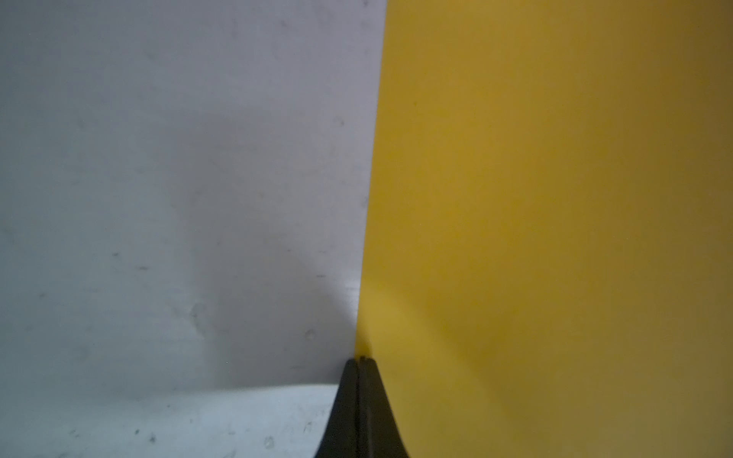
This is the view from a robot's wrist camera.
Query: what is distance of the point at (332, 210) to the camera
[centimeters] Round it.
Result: 8cm.
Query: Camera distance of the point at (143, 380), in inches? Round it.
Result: 3in.
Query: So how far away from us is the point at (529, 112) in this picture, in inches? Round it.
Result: 3in.
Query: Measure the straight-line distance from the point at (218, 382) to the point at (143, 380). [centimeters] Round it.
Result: 2cm.
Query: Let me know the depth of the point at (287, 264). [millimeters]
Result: 78mm.
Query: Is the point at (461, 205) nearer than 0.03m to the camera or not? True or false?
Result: False.
